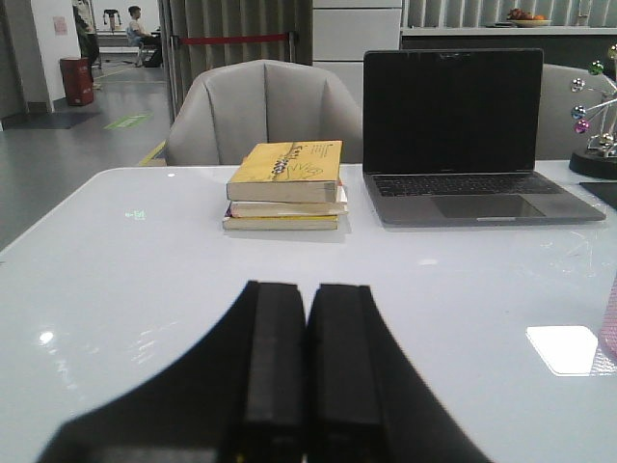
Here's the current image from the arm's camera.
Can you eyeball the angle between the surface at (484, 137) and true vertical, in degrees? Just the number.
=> 8
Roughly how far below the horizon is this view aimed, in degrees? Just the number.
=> 25
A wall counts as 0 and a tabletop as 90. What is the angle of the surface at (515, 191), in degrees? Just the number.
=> 90
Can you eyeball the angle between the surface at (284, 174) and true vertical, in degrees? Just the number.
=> 87
